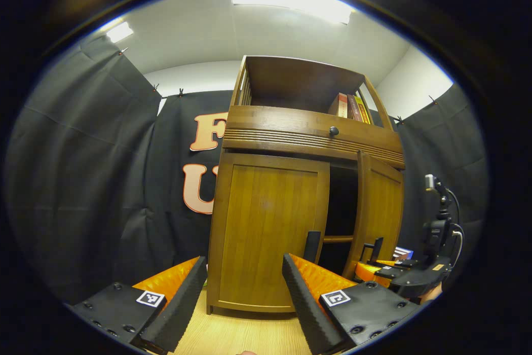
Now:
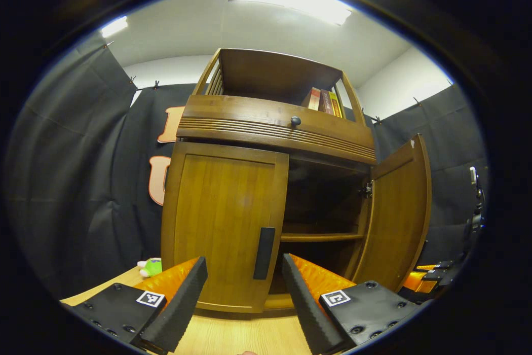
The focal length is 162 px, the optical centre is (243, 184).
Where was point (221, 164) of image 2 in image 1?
[268, 174]
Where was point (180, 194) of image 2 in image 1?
[230, 203]
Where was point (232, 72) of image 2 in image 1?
[260, 79]
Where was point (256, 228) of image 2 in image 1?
[302, 232]
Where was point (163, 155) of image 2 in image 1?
[197, 163]
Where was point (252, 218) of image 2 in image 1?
[298, 223]
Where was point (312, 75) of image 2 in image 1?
[336, 81]
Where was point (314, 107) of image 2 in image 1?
[343, 113]
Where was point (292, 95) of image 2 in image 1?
[318, 100]
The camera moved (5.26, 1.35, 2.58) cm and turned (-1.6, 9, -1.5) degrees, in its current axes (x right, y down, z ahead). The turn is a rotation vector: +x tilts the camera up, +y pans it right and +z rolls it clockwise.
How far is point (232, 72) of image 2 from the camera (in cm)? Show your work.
Match in image 1: (260, 79)
Lens distortion: too large to triangulate
Depth ≈ 64.3 cm
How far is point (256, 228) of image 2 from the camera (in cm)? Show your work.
Match in image 1: (302, 232)
Lens distortion: too large to triangulate
Depth ≈ 36.4 cm
